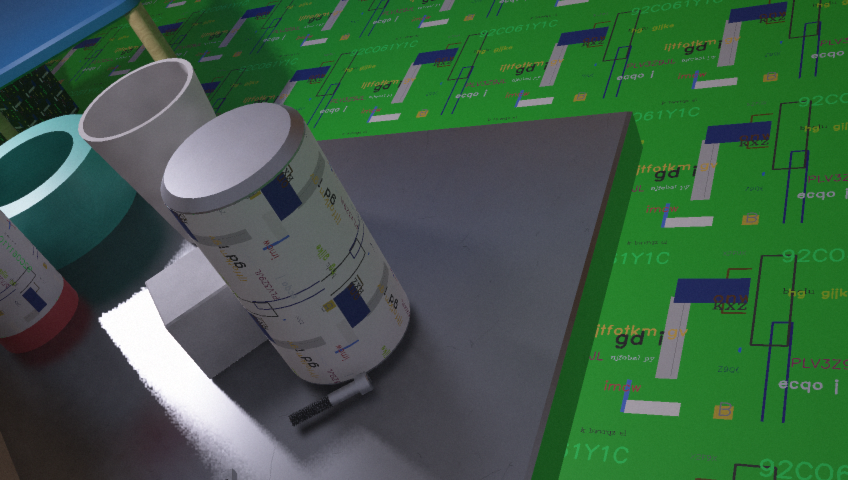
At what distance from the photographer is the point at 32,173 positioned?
0.66 metres

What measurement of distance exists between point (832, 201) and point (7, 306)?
1123 millimetres

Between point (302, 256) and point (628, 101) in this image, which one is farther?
point (628, 101)

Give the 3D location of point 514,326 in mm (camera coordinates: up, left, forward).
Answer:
(-39, -41, 419)

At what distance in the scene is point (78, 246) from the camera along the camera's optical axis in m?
0.60

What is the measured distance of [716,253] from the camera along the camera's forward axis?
4.316ft

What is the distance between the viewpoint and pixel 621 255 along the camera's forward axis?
1381 millimetres

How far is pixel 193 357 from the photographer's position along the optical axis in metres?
0.46

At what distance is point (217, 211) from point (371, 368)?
0.11m

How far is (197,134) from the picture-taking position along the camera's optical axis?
397 millimetres

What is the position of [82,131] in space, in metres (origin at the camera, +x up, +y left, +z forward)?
(0.060, 0.189, 0.515)

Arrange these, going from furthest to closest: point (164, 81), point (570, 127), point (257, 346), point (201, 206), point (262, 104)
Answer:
1. point (164, 81)
2. point (570, 127)
3. point (257, 346)
4. point (262, 104)
5. point (201, 206)

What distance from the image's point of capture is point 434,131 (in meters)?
0.55

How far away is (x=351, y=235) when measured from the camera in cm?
39.8

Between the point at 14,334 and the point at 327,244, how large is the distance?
25.6 cm

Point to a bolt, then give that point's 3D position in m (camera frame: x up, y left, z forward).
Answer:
(333,398), at (-0.072, 0.041, 0.421)

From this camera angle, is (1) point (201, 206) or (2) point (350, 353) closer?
(1) point (201, 206)

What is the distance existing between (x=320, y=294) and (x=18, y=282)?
229 millimetres

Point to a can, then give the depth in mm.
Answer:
(288,241), 374 mm
